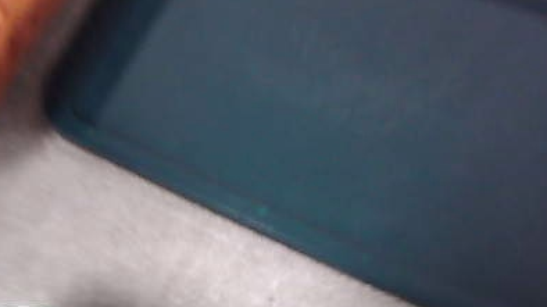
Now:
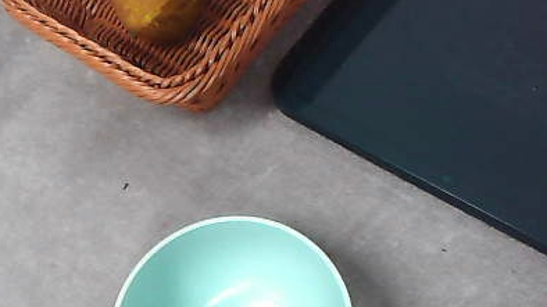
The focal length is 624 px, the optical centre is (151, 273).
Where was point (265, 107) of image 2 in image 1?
[40, 132]
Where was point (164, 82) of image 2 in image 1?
out of view
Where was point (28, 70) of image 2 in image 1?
out of view
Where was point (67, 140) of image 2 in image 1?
out of view
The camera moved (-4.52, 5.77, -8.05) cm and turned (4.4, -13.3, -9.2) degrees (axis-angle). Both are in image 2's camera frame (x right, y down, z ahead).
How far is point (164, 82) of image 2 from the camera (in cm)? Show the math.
Same point in image 1: out of view, so can't triangulate
Depth by eye ≈ 35.6 cm
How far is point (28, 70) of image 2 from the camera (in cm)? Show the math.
Same point in image 1: out of view, so can't triangulate
Depth by eye ≈ 48.7 cm
